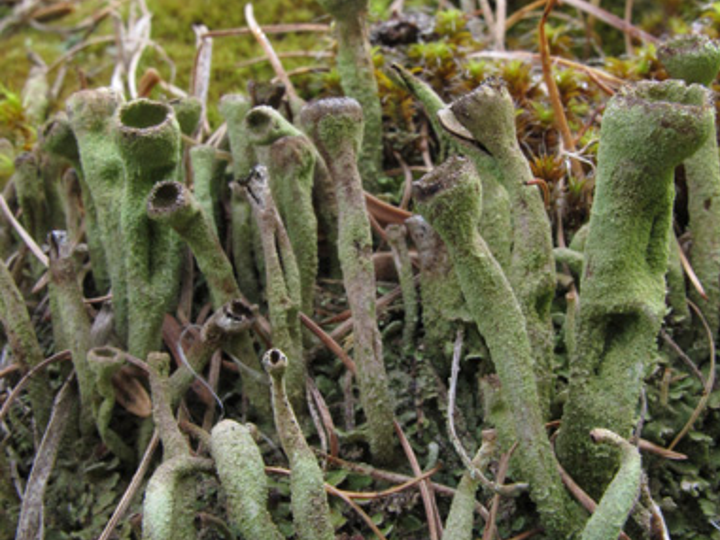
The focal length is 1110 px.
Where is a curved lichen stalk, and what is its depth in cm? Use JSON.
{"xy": [626, 267], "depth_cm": 5.9}
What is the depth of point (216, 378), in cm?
6.8
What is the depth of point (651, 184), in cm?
5.7
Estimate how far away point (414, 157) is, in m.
0.080
